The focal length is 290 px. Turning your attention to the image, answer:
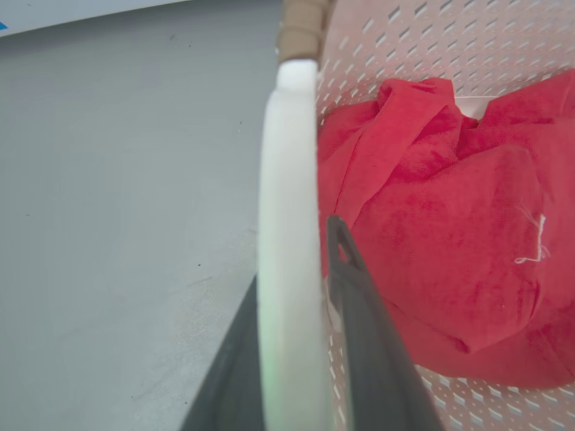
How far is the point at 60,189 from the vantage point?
0.866 ft

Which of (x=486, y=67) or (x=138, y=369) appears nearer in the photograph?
(x=486, y=67)

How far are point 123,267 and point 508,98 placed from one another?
0.334 meters

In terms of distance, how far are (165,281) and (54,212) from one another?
4.36 inches

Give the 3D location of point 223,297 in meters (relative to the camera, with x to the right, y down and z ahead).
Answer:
(-0.053, 0.069, 0.256)

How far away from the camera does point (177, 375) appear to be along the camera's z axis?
0.252m

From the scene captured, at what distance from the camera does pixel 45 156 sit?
0.266 metres

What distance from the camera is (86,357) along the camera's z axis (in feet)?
0.833

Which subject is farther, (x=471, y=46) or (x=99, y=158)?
(x=99, y=158)

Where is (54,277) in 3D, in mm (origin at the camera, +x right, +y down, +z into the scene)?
(-192, 51, 259)

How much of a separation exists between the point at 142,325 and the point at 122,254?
0.061m

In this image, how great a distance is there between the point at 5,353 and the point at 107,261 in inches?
4.40

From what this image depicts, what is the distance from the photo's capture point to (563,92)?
0.578ft

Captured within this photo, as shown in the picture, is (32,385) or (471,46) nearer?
(471,46)

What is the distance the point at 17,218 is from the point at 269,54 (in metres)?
0.260

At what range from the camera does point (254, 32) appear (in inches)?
10.78

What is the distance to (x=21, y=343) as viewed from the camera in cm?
25.5

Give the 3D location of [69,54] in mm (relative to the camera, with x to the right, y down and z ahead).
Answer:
(-197, -146, 272)

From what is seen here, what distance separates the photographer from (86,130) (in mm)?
267

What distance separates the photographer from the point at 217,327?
25.4 cm

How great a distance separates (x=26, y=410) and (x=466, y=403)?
0.337m
